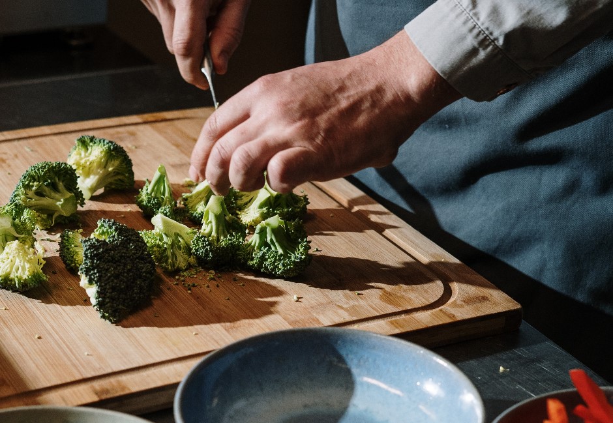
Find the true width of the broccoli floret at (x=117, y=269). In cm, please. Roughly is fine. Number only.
5
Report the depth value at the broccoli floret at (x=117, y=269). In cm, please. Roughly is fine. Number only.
72
